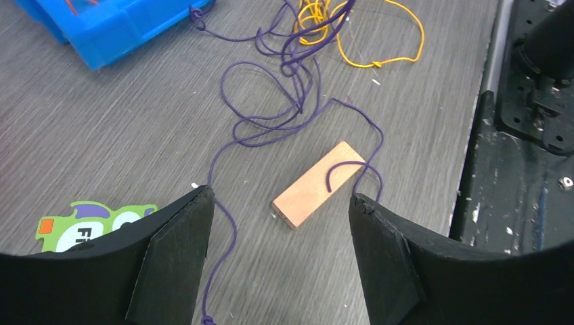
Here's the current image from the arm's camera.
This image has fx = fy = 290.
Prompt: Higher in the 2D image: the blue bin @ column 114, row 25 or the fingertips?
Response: The blue bin @ column 114, row 25.

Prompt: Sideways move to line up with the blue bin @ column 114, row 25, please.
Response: Left by 4.6 inches.

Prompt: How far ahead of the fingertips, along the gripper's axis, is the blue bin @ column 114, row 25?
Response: 4.9 inches.

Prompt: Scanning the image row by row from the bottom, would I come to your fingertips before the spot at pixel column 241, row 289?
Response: No.

